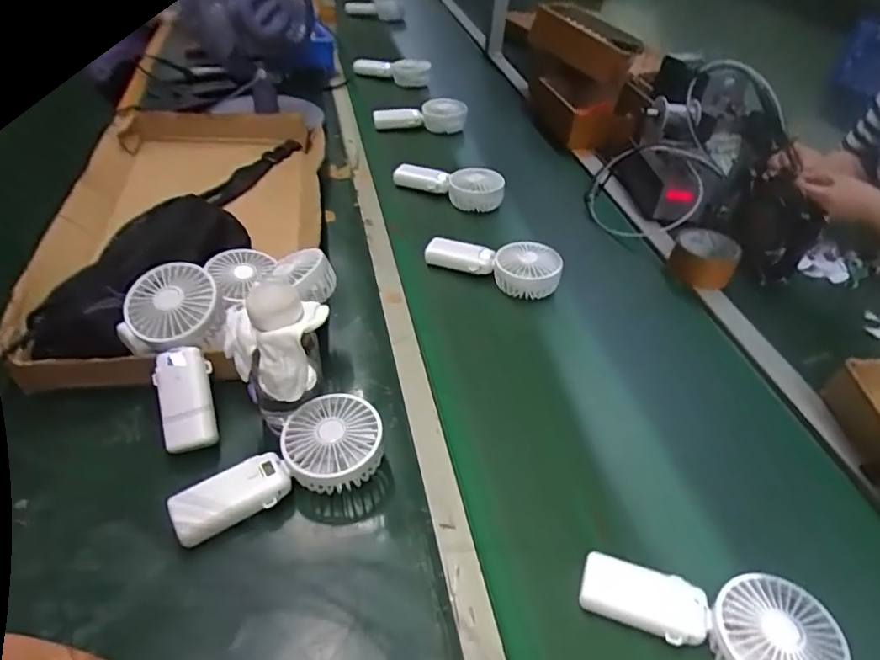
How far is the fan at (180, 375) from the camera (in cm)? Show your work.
Edges: (171, 262), (172, 453)
True size ≈ 18.8 cm
Size in the image = √((172 - 171)² + (453 - 262)²) = 191 px
Focal length ≈ 570 px
Distance = focal length × true size / size in the image = 570 × 18.8 / 191 = 56.1 cm
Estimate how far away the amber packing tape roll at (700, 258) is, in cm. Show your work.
Edges: (672, 248), (734, 272)
True size ≈ 9.5 cm
Size in the image = √((734 - 672)² + (272 - 248)²) = 66 px
Distance = focal length × true size / size in the image = 570 × 9.5 / 66 = 82.0 cm
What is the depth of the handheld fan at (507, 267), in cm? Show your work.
Edges: (425, 262), (562, 269)
True size ≈ 19.0 cm
Size in the image = √((562 - 425)² + (269 - 262)²) = 137 px
Distance = focal length × true size / size in the image = 570 × 19.0 / 137 = 79.1 cm
